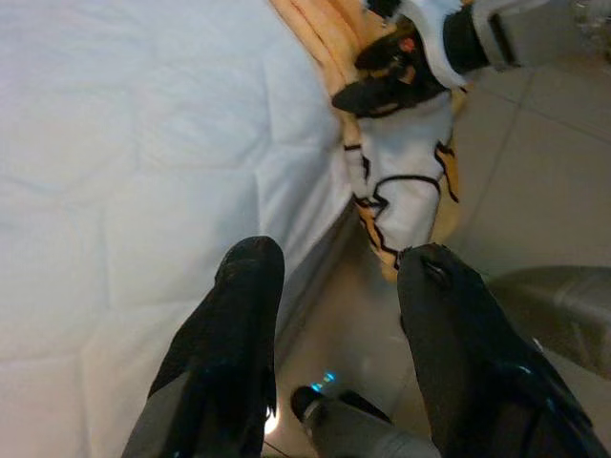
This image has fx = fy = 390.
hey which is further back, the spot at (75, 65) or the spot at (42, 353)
the spot at (75, 65)
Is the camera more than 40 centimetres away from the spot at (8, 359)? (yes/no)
no
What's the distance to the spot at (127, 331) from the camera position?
27 centimetres
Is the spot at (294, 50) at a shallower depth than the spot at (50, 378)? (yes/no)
no
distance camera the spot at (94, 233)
28 centimetres
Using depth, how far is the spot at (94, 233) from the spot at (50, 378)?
10 centimetres
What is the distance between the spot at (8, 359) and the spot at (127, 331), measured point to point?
7 centimetres
